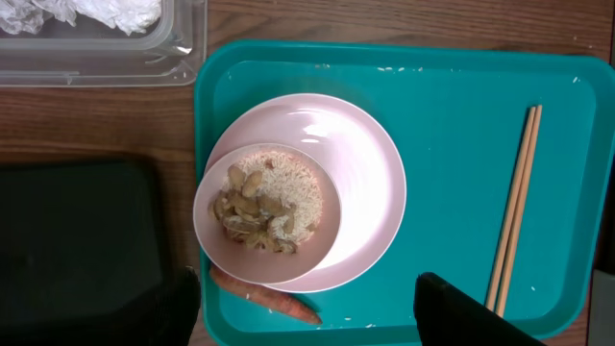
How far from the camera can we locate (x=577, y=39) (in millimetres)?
309

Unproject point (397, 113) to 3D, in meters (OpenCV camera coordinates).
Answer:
(0.085, -0.058, 0.300)

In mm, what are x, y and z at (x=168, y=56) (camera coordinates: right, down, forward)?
(-121, -101, 267)

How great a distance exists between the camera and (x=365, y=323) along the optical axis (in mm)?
337

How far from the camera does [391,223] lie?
11.84 inches

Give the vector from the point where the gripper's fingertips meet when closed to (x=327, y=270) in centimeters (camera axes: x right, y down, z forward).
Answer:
(1.9, 6.3, 21.7)

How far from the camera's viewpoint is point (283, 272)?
272 mm

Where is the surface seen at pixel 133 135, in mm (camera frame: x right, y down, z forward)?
(-159, -34, 280)

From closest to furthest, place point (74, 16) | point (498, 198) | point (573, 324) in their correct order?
point (74, 16) → point (498, 198) → point (573, 324)

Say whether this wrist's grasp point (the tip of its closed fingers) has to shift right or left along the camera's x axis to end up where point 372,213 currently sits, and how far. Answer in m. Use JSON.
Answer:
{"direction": "right", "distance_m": 0.063}

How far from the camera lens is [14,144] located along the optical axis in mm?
272

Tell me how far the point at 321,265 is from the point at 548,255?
25.7cm

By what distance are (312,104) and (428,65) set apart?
4.60 inches

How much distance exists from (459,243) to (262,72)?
0.873 ft

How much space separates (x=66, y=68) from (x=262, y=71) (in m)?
0.165

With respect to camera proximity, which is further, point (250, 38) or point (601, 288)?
point (601, 288)

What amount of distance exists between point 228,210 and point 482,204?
25.8cm

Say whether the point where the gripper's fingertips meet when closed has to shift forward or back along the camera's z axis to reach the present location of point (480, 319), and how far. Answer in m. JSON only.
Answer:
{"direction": "back", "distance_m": 0.031}

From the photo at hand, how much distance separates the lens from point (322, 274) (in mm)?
310

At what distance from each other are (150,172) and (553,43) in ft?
1.344

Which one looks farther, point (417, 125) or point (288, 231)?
point (417, 125)

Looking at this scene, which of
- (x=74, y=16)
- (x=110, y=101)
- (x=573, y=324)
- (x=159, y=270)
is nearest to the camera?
(x=74, y=16)

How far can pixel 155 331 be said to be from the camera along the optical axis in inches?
2.73

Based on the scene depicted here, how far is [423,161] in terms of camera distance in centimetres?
31.1

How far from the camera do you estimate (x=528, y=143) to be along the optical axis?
0.316m

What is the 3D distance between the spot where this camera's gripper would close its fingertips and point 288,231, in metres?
0.188

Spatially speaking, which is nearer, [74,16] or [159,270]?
[74,16]
